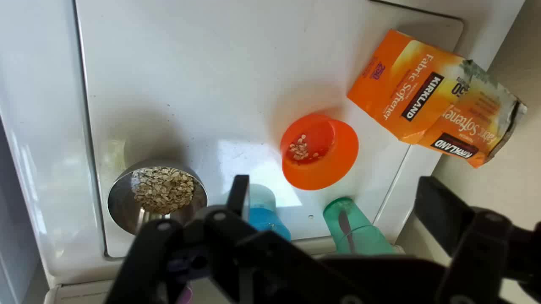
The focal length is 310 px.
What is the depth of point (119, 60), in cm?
35.3
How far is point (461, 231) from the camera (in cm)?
12.3
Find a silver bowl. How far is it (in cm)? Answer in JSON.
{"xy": [130, 215], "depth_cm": 41.3}
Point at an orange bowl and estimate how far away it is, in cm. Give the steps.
Pixel: (312, 172)
Endpoints: (319, 114), (319, 188)
Apparent span = 188 - 114 = 74 px
Actual span: about 11.4 cm
Depth = focal length * actual span / apparent span = 310 * 11.4 / 74 = 47.8 cm
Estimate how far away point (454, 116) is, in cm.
34.1
